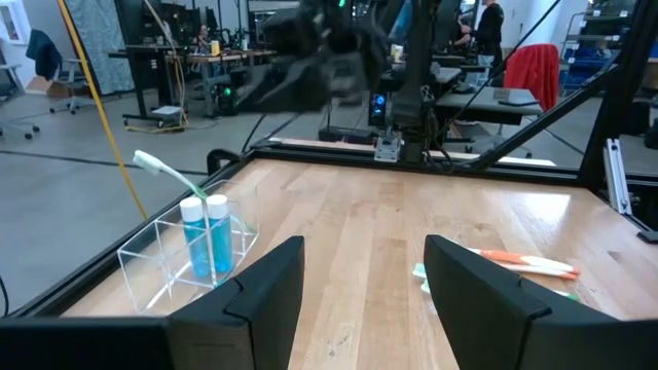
Is the small bottle located at <218, 200> closer to the image's left edge than to its right edge?
A. yes
B. no
=> A.
If this photo were flipped horizontally, would the small bottle located at <218, 200> appear on the left or right side of the gripper?
A. left
B. right
=> B.
